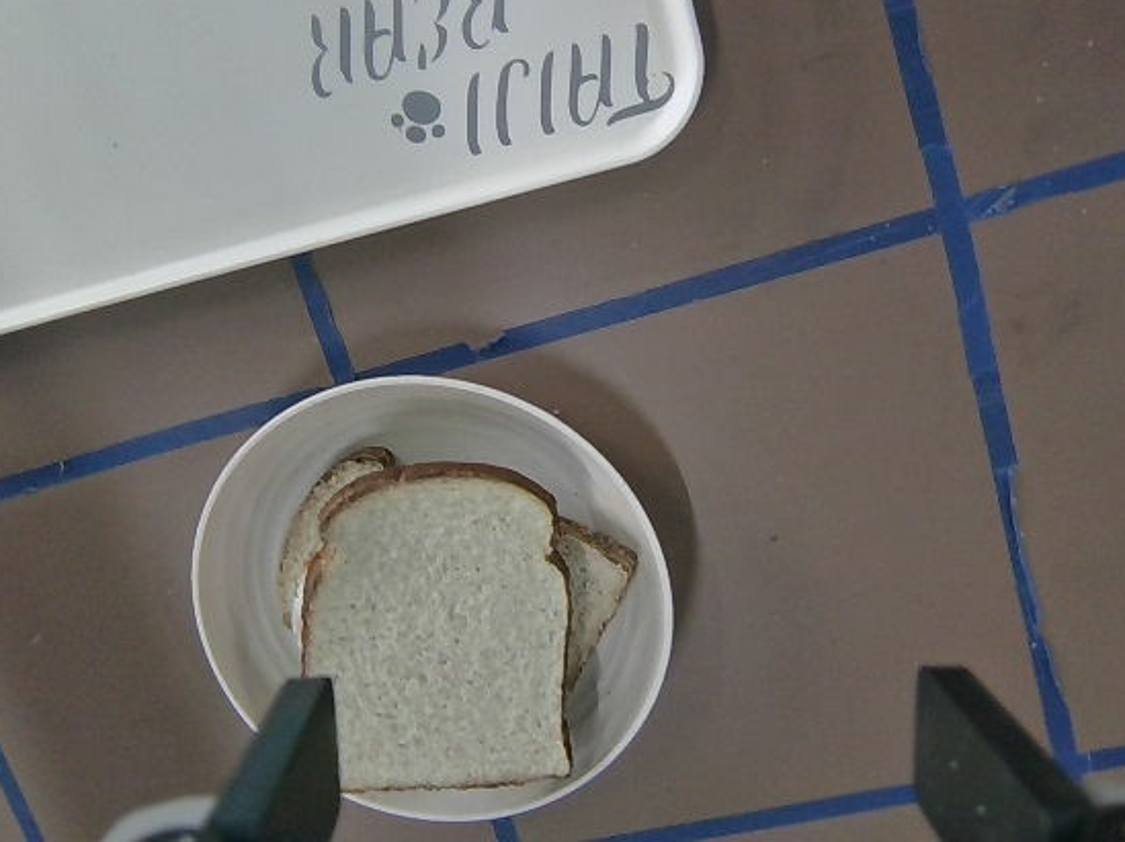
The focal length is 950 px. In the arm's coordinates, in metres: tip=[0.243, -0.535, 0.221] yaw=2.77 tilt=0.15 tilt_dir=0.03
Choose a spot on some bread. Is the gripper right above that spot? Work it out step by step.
Bread: pixel (441, 638)
Where the gripper would land: (656, 398)
Error right in the image: about -0.082 m
Error up in the image: about -0.088 m
Image right, in the arm's axes = (cos(yaw), sin(yaw)) = (cos(2.77), sin(2.77)) = (-0.932, 0.363)
Image up, in the arm's axes = (-sin(yaw), cos(yaw)) = (-0.363, -0.932)
Move = error right * image right + error up * image up = -0.082 * (-0.932, 0.363) + (-0.088) * (-0.363, -0.932) = (0.108, 0.052) m
New position = tip + move = (0.243, -0.535) + (0.108, 0.052) = (0.351, -0.483) m
Length of the move = sqrt(0.108^2 + 0.052^2) = 0.120 m
Lined up (within 0.02 m)? 0.120 >= 0.02, so no
